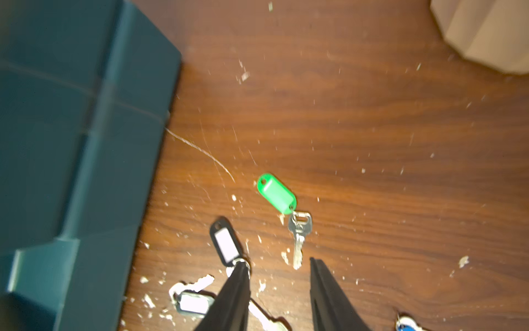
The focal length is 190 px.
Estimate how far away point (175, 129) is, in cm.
24.0
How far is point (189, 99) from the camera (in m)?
0.24
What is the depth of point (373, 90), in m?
0.21
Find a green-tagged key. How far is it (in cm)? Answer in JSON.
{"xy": [276, 193], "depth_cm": 20.1}
